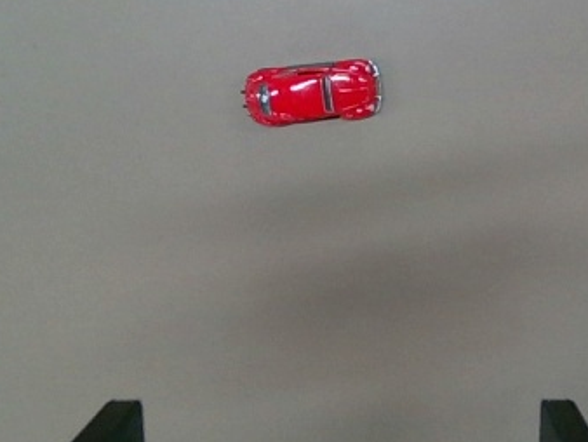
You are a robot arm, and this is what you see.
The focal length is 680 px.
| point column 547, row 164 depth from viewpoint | 55.2 cm |
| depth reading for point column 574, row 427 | 13.2 cm |
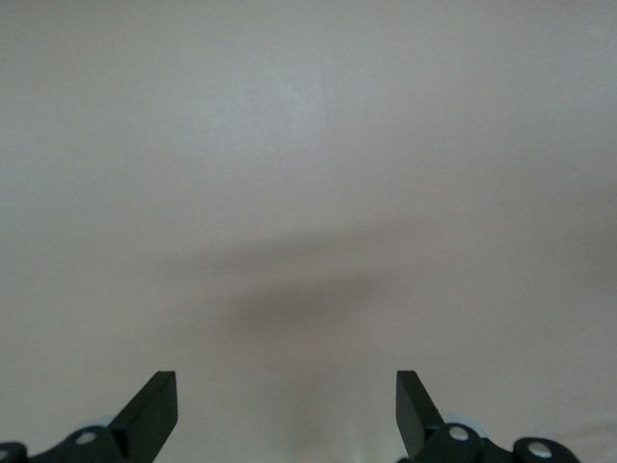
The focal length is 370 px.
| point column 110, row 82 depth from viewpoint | 51.4 cm |
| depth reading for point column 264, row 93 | 52.0 cm |
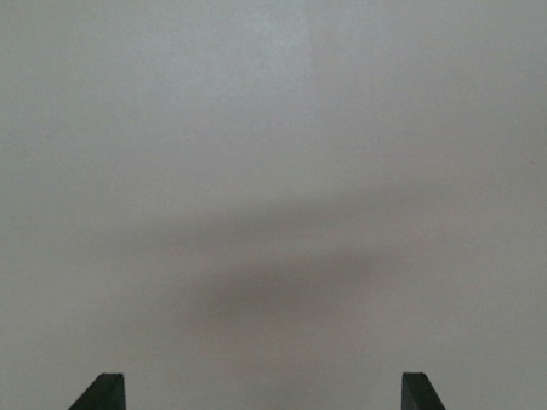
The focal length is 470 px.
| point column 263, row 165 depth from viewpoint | 54.7 cm |
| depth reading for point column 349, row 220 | 55.9 cm |
